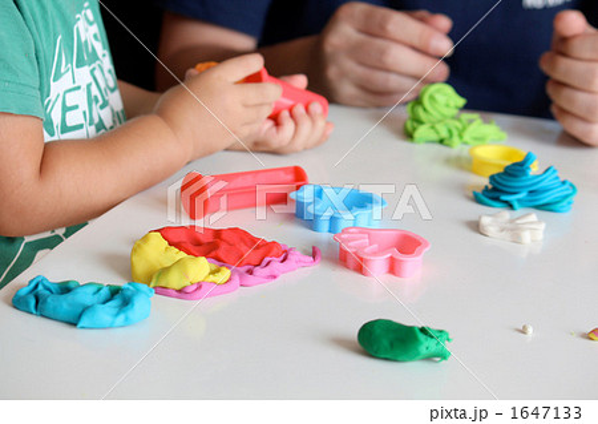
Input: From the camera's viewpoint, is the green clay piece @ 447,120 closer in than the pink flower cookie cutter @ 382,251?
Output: No
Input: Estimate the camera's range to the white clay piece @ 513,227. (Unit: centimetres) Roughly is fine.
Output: About 76 cm
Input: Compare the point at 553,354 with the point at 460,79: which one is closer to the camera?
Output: The point at 553,354
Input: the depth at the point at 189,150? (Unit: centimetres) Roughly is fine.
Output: About 88 cm
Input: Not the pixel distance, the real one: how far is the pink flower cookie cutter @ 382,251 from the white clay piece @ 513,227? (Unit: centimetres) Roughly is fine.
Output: About 12 cm
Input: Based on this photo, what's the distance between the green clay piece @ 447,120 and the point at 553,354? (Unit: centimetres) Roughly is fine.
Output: About 43 cm
